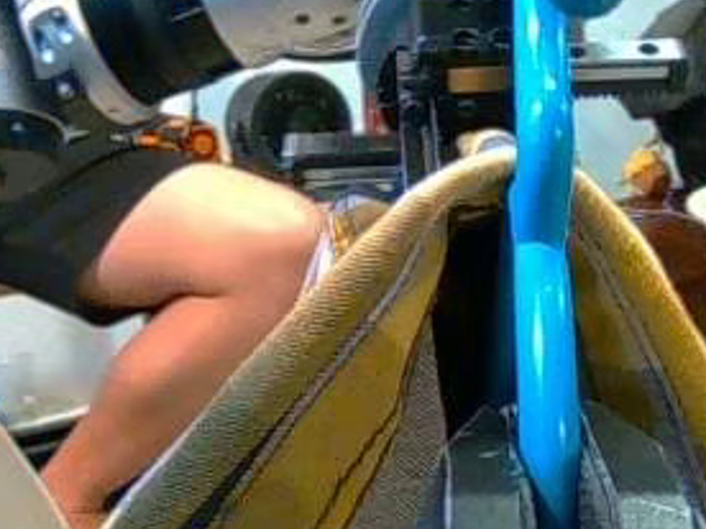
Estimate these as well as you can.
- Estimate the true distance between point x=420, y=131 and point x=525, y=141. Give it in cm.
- Roughly 15.2 centimetres in a straight line.
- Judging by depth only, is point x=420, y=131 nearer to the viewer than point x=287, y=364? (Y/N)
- N
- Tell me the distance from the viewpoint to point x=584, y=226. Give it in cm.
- Roughly 11.0 centimetres.
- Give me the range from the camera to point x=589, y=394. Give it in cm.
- Around 11.7 centimetres.
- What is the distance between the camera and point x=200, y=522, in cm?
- The camera is 12.2 centimetres from point x=200, y=522.
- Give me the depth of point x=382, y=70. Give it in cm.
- Looks like 27.6 centimetres.
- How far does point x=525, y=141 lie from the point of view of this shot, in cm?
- Its depth is about 10.2 centimetres.
